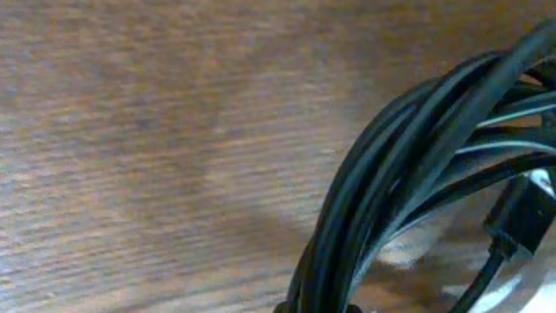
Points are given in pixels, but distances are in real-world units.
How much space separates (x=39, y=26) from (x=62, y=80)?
0.010 metres

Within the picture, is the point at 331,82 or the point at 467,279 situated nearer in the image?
the point at 331,82

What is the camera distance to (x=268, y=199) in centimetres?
12.4

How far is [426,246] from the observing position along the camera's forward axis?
5.49 inches

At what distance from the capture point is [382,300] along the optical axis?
0.469ft

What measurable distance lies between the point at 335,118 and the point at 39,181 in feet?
0.205

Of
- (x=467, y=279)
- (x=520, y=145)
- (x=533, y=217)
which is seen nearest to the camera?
(x=520, y=145)

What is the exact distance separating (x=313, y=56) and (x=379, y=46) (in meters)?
0.015

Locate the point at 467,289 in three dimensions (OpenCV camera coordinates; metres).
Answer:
(0.053, 0.037, 0.145)

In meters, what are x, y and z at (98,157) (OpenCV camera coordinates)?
(-0.036, 0.000, 0.111)

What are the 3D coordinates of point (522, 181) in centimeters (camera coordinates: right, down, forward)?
(6.1, 0.6, 12.6)

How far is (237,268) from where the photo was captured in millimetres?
129

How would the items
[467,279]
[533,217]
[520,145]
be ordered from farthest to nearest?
[467,279], [533,217], [520,145]

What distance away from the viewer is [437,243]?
140 millimetres

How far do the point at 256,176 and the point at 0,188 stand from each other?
0.167 ft

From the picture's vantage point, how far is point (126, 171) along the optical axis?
11.4 cm

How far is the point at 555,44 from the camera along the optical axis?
4.26 inches

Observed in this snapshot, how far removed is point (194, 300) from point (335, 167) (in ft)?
0.151

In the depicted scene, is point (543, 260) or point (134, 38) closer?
point (134, 38)

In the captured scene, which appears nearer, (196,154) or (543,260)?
(196,154)

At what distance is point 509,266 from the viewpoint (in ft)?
0.493

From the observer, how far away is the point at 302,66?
114 millimetres

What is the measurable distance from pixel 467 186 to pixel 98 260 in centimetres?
8.2
